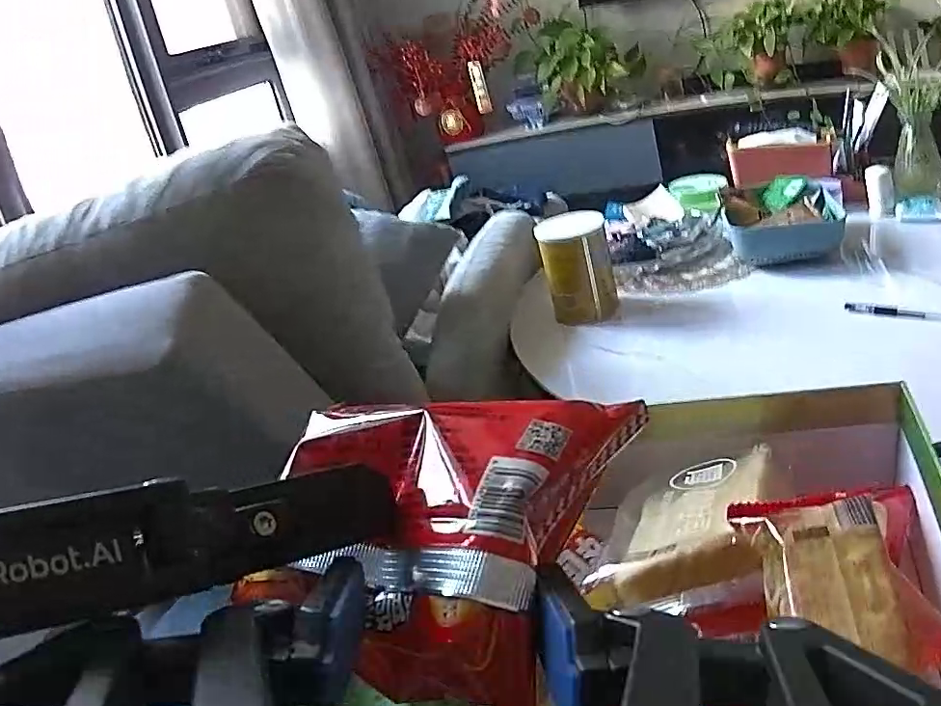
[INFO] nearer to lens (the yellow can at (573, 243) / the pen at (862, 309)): pen
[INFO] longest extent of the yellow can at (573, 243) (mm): 130
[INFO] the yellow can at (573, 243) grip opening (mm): 75
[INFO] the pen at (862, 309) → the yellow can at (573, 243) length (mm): 326
